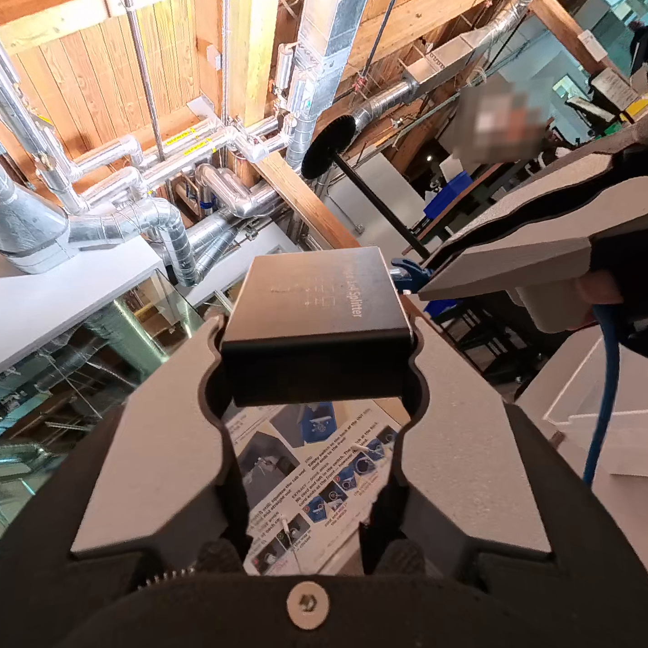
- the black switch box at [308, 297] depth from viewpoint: 0.14 m
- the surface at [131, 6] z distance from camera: 1.97 m
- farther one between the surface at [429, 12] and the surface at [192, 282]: The surface at [429, 12]
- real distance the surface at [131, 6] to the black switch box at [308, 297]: 2.60 m
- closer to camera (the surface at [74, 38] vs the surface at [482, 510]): The surface at [482, 510]
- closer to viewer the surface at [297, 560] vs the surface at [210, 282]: The surface at [297, 560]
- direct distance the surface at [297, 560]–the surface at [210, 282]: 4.08 m
